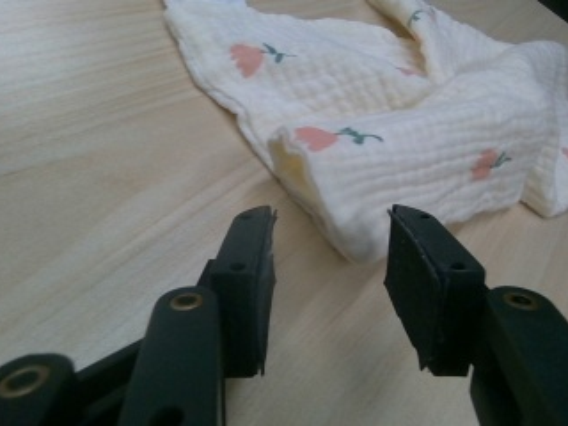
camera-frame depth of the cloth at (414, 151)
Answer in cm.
About 12.9 cm from the camera.

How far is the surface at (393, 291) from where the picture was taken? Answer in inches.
It's 3.7 in away.

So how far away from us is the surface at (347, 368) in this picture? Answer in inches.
I'd say 4.6 in.

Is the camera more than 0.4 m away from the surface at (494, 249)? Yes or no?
no

